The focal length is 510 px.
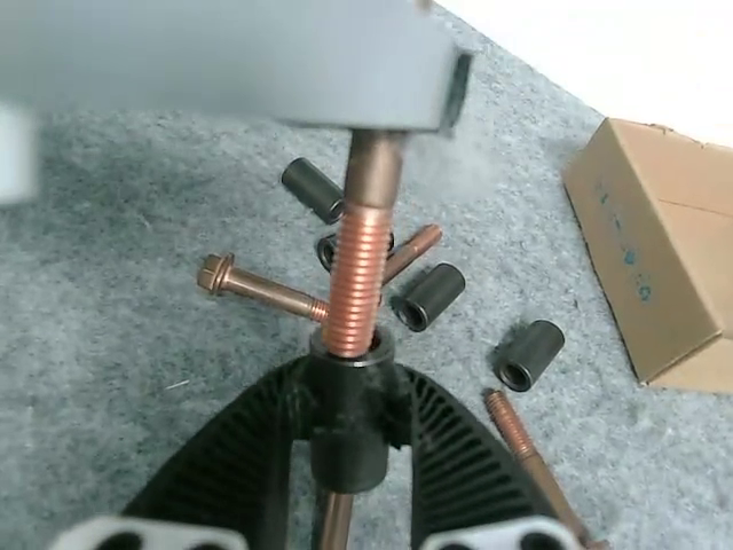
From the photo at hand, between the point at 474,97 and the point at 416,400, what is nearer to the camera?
the point at 416,400

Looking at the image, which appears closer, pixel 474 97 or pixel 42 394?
pixel 42 394

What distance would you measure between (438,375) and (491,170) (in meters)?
0.161

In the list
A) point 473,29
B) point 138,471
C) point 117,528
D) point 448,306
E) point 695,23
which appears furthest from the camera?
point 473,29

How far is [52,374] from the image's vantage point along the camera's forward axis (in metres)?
0.179

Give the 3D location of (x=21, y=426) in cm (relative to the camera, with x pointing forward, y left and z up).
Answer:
(16.6, 11.5, -4.9)

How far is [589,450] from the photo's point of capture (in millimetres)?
223

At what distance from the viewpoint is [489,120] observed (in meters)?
0.368

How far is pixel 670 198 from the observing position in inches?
14.24

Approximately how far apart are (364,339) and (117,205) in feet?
0.583

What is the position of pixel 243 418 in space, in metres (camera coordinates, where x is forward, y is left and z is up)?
(0.098, 0.026, -0.027)

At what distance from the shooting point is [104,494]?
0.161 m

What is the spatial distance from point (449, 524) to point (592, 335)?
0.212m

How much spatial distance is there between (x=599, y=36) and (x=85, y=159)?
0.370 metres

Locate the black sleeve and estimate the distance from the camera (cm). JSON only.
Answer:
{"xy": [347, 423], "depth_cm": 10.7}

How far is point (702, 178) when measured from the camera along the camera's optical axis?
13.79 inches

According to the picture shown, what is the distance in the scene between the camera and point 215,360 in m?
0.199

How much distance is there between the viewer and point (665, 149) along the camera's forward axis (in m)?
0.329
